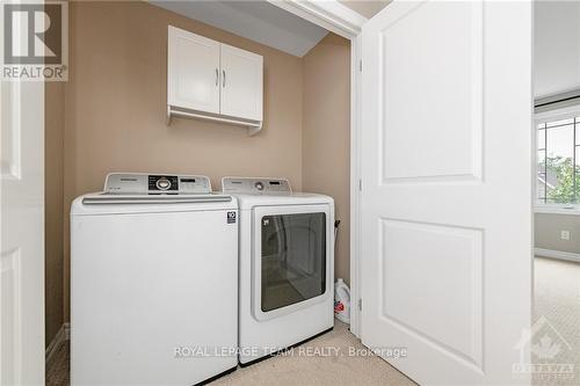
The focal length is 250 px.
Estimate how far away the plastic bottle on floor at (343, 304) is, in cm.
185.7
